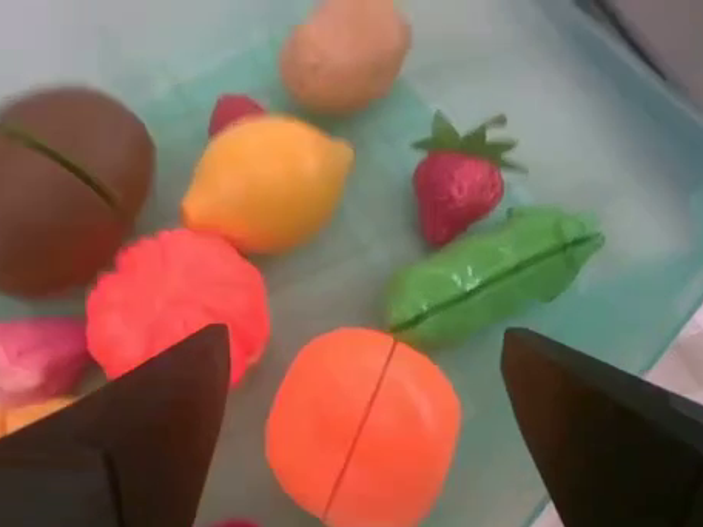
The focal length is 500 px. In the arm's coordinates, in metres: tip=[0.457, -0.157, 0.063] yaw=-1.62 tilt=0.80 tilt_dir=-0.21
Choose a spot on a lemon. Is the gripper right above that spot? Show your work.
Lemon: pixel (273, 168)
Going straight down, the gripper lands at: (353, 369)
Error right in the picture ≈ -0.021 m
Error up in the picture ≈ 0.062 m
Picture right, in the arm's axes = (cos(yaw), sin(yaw)) = (cos(-1.62), sin(-1.62)) = (-0.049, -0.999)
Picture up, in the arm's axes = (-sin(yaw), cos(yaw)) = (0.999, -0.049)
Move = error right × picture right + error up × picture up = -0.021 × (-0.049, -0.999) + 0.062 × (0.999, -0.049) = (0.063, 0.018) m
New position = tip + move = (0.457, -0.157) + (0.063, 0.018) = (0.520, -0.139) m
Distance to move = √(0.063² + 0.018²) = 0.066 m
Lined up (within 0.02 m)? 0.066 ≥ 0.02, so no
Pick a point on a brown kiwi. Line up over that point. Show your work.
Brown kiwi: pixel (39, 194)
Going straight down, the gripper lands at: (353, 369)
Error right in the picture ≈ -0.081 m
Error up in the picture ≈ 0.041 m
Picture right, in the arm's axes = (cos(yaw), sin(yaw)) = (cos(-1.62), sin(-1.62)) = (-0.049, -0.999)
Picture up, in the arm's axes = (-sin(yaw), cos(yaw)) = (0.999, -0.049)
Move = error right × picture right + error up × picture up = -0.081 × (-0.049, -0.999) + 0.041 × (0.999, -0.049) = (0.045, 0.079) m
New position = tip + move = (0.457, -0.157) + (0.045, 0.079) = (0.502, -0.078) m
Distance to move = √(0.045² + 0.079²) = 0.091 m
Lined up already (within 0.02 m)? 0.091 ≥ 0.02, so no
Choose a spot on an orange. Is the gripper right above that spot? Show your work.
Orange: pixel (361, 433)
Going straight down, the gripper lands at: (353, 369)
Error right in the picture ≈ 0.002 m
Error up in the picture ≈ -0.015 m
Picture right, in the arm's axes = (cos(yaw), sin(yaw)) = (cos(-1.62), sin(-1.62)) = (-0.049, -0.999)
Picture up, in the arm's axes = (-sin(yaw), cos(yaw)) = (0.999, -0.049)
Move = error right × picture right + error up × picture up = 0.002 × (-0.049, -0.999) + (-0.015) × (0.999, -0.049) = (-0.015, -0.001) m
New position = tip + move = (0.457, -0.157) + (-0.015, -0.001) = (0.442, -0.158) m
Distance to move = √((-0.015)² + (-0.001)²) = 0.015 m
Lined up (within 0.02 m)? 0.015 < 0.02, so yes
